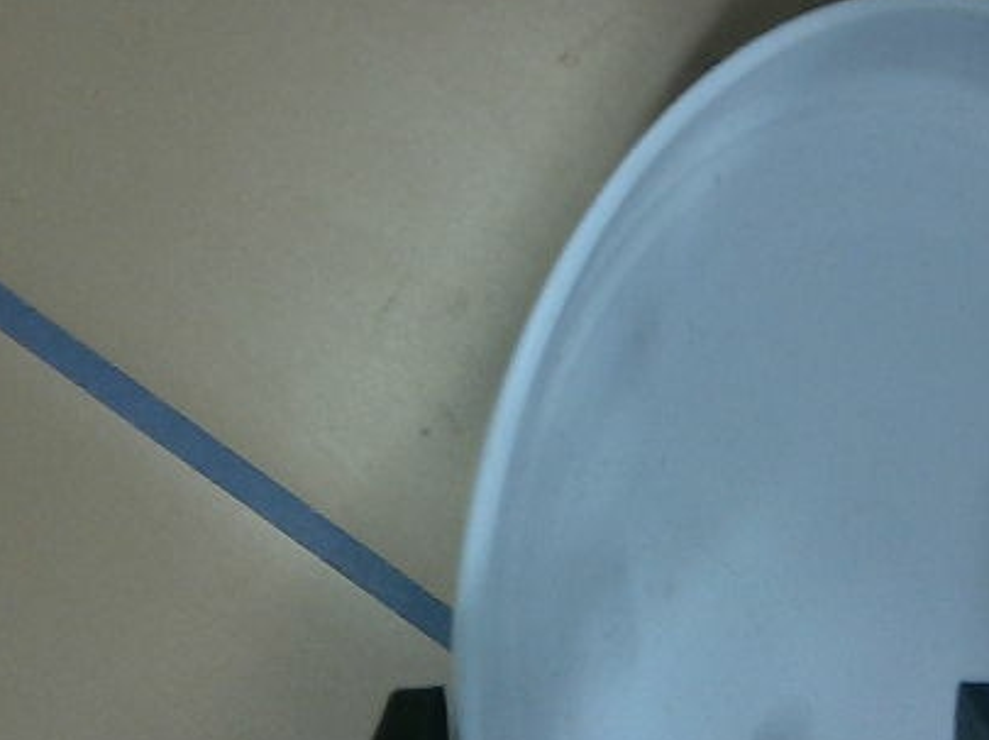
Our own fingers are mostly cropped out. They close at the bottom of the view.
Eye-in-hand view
<question>Compared with the jaws, is the plate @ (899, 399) on the left or the right?</question>
<answer>right</answer>
<question>fingertips to the plate, forward component along the gripper's axis only? Report lengths in centimeters.</question>
<answer>6.7 cm</answer>
<question>Given the wrist camera frame, should the end effector be moved up or down to point directly at the plate?</question>
<answer>up</answer>
